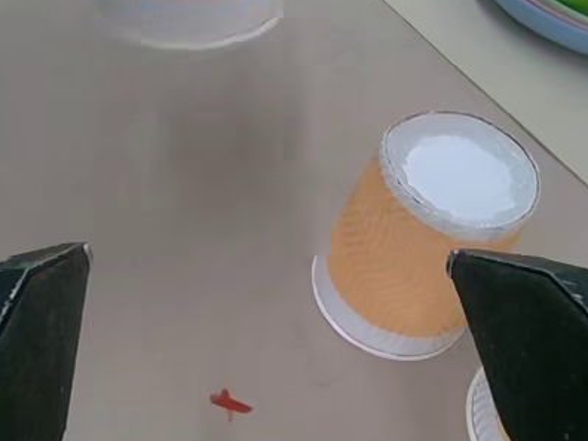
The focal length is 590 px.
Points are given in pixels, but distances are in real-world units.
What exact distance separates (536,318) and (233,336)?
0.18m

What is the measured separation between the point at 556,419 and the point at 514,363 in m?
0.01

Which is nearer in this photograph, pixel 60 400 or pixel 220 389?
pixel 60 400

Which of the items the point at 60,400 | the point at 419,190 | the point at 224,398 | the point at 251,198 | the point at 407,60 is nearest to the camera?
the point at 60,400

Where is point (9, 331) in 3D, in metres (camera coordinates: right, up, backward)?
(-0.032, -0.013, -0.063)

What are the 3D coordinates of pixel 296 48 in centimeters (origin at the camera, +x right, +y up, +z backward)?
(0.1, 10.5, -36.3)

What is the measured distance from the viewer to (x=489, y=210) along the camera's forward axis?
0.19 m

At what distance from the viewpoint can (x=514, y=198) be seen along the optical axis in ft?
0.65

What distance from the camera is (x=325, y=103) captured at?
1.108 ft

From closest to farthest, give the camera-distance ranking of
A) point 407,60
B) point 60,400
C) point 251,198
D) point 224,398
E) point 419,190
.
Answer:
1. point 60,400
2. point 419,190
3. point 224,398
4. point 251,198
5. point 407,60

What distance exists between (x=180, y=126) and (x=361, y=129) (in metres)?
0.10

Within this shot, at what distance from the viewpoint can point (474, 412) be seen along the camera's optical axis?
245 mm

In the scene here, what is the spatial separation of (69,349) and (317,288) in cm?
18.6

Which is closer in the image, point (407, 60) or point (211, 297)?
point (211, 297)

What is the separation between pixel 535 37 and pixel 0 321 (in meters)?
0.41

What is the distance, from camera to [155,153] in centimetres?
29.7

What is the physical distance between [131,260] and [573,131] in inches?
10.14

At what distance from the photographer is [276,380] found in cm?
23.9

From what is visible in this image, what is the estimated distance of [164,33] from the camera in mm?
206

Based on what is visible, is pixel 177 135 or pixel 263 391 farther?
pixel 177 135

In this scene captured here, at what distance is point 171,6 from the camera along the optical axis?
0.20 meters

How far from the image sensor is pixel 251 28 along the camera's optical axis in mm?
213

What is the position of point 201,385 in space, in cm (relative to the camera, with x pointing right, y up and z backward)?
(-3.7, -6.6, -23.2)
